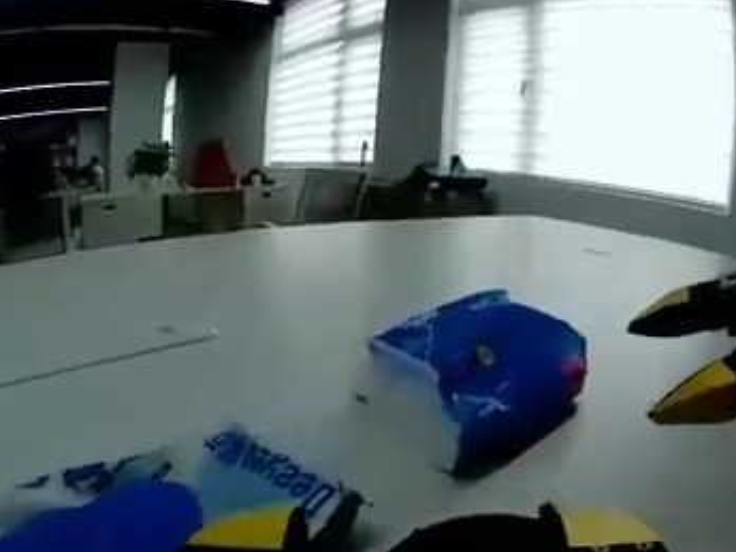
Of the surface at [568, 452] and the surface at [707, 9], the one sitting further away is the surface at [707, 9].
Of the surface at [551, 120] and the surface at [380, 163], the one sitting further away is the surface at [380, 163].
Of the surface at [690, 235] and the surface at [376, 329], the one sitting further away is the surface at [690, 235].
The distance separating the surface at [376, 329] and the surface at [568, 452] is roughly 0.24 m.
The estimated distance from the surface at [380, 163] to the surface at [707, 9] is 2.43 m.
